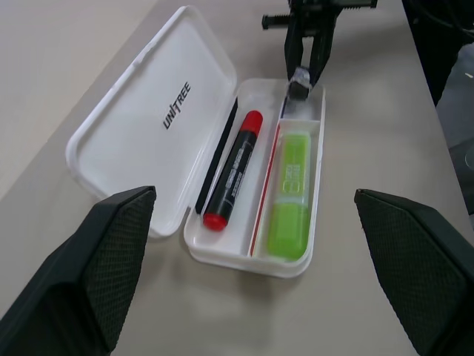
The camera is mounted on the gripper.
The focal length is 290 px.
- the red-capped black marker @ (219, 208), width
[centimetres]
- 1.8 centimetres
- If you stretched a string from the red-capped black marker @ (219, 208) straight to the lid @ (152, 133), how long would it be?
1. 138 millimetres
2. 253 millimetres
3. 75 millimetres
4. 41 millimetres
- 3
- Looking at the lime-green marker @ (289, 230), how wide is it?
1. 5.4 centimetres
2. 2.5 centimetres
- 2
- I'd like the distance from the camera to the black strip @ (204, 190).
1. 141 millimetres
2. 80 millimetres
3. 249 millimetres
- 3
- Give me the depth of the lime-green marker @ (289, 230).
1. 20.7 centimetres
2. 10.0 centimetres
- 1
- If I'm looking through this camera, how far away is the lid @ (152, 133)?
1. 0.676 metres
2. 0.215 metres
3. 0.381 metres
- 2
